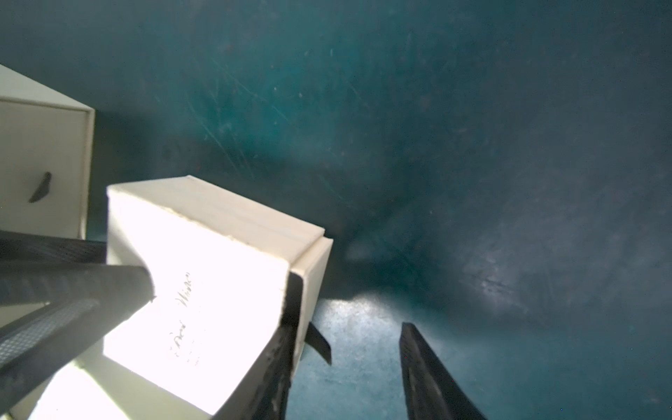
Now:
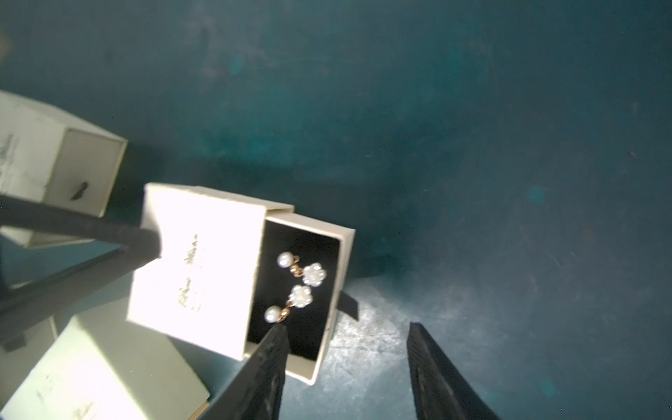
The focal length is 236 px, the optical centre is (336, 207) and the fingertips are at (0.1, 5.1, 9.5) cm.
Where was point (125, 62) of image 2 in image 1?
out of view
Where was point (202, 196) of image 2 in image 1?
[193, 224]
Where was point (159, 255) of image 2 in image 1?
[152, 295]
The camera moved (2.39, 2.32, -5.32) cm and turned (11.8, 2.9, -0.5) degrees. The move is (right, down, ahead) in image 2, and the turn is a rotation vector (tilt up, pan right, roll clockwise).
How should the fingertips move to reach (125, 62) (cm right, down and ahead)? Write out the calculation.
In image 1: out of view, so can't triangulate
Estimated depth ≈ 18.7 cm
Right of the camera ≈ -16.9 cm
Down from the camera ≈ -10.8 cm
Offset = (right, down, depth) − fingertips = (-16.9, -10.8, 18.7) − (0.1, 5.1, 9.5) = (-17.0, -15.9, 9.2) cm
If I closed now, would that point be between the fingertips? no
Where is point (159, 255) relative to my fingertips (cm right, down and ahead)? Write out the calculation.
In image 1: (152, 295)
Lens distortion: small
Corrected for the turn = (152, 295) rotated by (-11.8, -2.9, 0.5) degrees = (109, 360)
Parallax in y = 360 − 255 = 105 px
Pixels from centre = 360 − 207 = 153 px
Depth = (focal length × move down − pixels from centre × move ahead) ÷ parallax = (236 × 2.32 − 153 × (-5.32)) ÷ 105 = (547.52 − (-813.96)) ÷ 105 = 1361.48 ÷ 105 = 13.0 cm
Right of the camera ≈ -9.8 cm
Down from the camera ≈ 2.5 cm
Offset = (right, down, depth) − fingertips = (-9.8, 2.5, 13.0) − (0.1, 5.1, 9.5) = (-9.9, -2.6, 3.5) cm
If I closed now, would that point be between the fingertips? no
